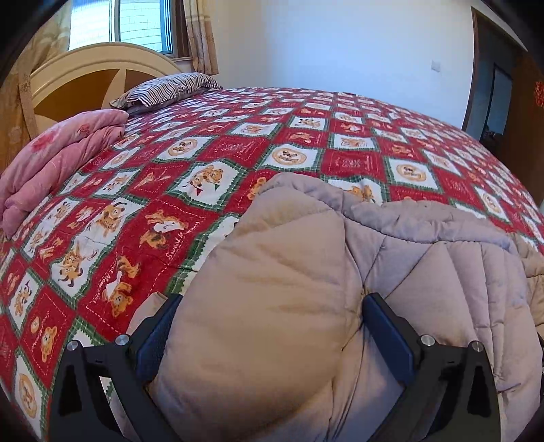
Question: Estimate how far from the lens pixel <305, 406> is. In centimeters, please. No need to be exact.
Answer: 6 centimeters

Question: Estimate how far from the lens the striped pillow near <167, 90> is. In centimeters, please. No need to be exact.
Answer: 70 centimeters

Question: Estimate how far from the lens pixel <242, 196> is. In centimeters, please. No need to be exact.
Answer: 22 centimeters

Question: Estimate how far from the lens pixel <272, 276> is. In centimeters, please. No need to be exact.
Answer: 9 centimeters

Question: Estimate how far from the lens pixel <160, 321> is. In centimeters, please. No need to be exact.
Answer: 8 centimeters

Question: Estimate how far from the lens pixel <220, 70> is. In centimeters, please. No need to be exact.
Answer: 133 centimeters

